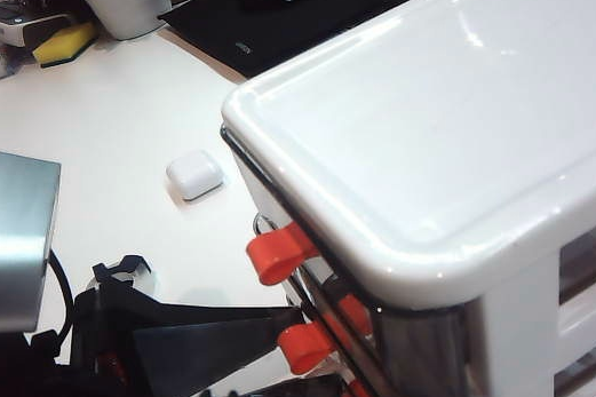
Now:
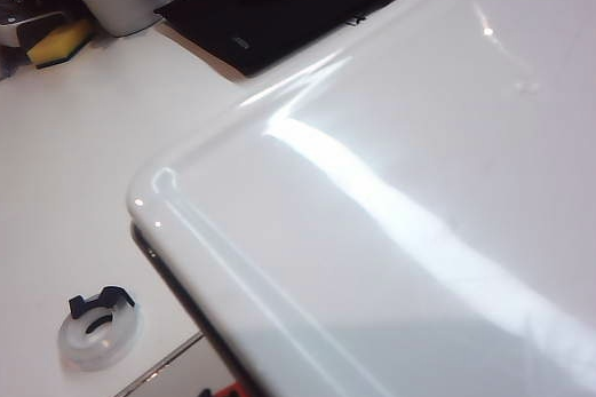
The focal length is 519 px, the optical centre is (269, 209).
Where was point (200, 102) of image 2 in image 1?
[204, 100]
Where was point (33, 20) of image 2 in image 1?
[39, 21]
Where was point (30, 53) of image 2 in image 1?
[35, 52]
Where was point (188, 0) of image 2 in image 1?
[190, 8]
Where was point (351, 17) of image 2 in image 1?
[343, 27]
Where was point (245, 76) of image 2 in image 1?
[246, 77]
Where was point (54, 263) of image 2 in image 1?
[72, 239]
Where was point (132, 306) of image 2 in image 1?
[149, 272]
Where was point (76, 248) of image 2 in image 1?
[92, 226]
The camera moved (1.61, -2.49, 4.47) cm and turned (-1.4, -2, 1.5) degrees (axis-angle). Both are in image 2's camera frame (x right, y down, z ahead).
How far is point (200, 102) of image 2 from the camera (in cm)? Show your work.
Same point in image 1: (204, 100)
Lens distortion: small
Without the rotation = (204, 100) rotated by (1.4, 2, -1.5) degrees = (219, 89)
Shift in x = 219 - 200 = 19 px
Pixels from centre = 219 - 269 = -50 px
Depth = (focal length · move right - pixels from centre · move ahead) / shift = (519 · 1.61 - (-50) · 4.47) / 19 = (835.59 - (-223.5)) / 19 = 1059.09 / 19 = 55.7 cm
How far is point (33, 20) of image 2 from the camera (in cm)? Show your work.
Same point in image 1: (39, 21)
Lens distortion: small
Without the rotation = (39, 21) rotated by (1.4, 2, -1.5) degrees = (53, 15)
Shift in x = 53 - 33 = 20 px
Pixels from centre = 53 - 269 = -216 px
Depth = (focal length · move right - pixels from centre · move ahead) / shift = (519 · 1.61 - (-216) · 4.47) / 20 = (835.59 - (-965.52)) / 20 = 1801.11 / 20 = 90.1 cm
